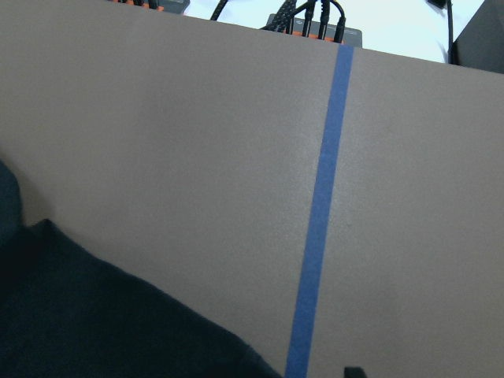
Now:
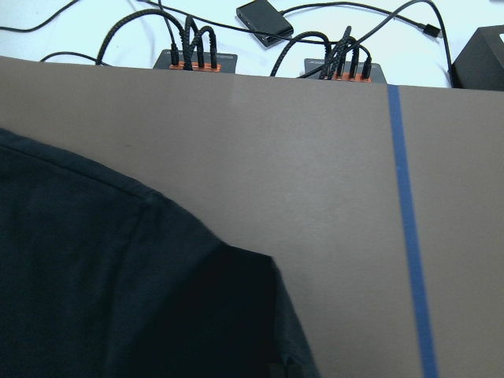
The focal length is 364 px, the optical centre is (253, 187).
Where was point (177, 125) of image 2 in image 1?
[49, 61]
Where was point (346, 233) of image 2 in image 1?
[227, 232]
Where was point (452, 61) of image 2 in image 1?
[454, 39]
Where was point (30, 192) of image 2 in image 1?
out of view
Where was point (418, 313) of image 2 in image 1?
[296, 359]
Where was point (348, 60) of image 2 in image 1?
[317, 19]
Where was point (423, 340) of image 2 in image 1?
out of view
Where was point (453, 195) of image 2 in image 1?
[390, 202]
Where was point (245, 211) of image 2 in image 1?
[101, 183]
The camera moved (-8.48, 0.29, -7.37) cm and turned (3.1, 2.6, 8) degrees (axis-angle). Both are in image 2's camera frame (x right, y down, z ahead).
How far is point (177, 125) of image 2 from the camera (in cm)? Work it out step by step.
Same point in image 1: (49, 61)
Lens distortion: small
Without the rotation = (49, 61) rotated by (-3.1, -2.6, -8) degrees = (16, 110)
Disparity in x = 16 − 177 = -161 px
Pixels from centre = 16 − 253 = -237 px
Depth = (focal length × move right − pixels from centre × move ahead) / disparity = (364 × (-8.48) − (-237) × (-7.37)) / (-161) = (-3086.72 − 1746.69) / (-161) = -4833.41 / (-161) = 30.0 cm
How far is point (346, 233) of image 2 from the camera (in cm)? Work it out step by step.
Same point in image 1: (227, 232)
Lens distortion: small
Without the rotation = (227, 232) rotated by (-3.1, -2.6, -8) degrees = (218, 257)
Disparity in x = 218 − 346 = -128 px
Pixels from centre = 218 − 253 = -35 px
Depth = (focal length × move right − pixels from centre × move ahead) / disparity = (364 × (-8.48) − (-35) × (-7.37)) / (-128) = (-3086.72 − 257.95) / (-128) = -3344.67 / (-128) = 26.1 cm
